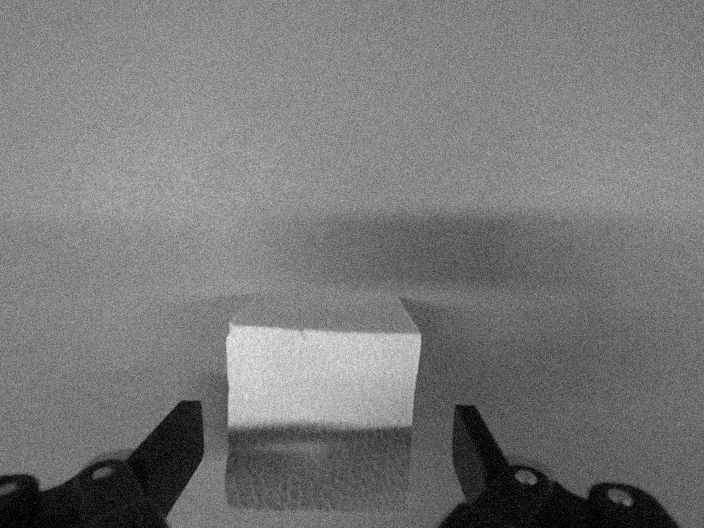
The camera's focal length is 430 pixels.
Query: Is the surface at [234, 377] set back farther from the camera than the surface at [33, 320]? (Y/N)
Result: N.
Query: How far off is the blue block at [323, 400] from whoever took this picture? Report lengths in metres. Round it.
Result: 0.13 m.
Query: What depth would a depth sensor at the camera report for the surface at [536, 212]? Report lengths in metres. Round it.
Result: 0.18 m.
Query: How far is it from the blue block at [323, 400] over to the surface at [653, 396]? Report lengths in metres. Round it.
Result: 0.16 m.
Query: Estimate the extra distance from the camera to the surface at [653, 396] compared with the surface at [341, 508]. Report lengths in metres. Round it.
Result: 0.06 m.
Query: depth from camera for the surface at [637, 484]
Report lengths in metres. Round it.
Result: 0.20 m.
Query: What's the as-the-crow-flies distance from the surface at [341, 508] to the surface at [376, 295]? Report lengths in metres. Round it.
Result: 0.08 m.
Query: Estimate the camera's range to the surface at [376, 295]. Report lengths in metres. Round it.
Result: 0.18 m.
